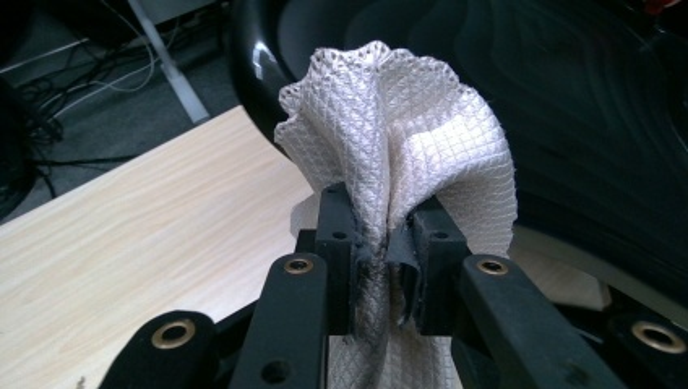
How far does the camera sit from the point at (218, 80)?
5.1 ft
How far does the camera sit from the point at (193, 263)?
1.1 ft
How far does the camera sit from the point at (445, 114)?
0.3 ft
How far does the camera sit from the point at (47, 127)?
4.2 ft
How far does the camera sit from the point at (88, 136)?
4.6 ft
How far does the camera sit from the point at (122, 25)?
5.4 ft
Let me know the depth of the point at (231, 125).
1.4 ft
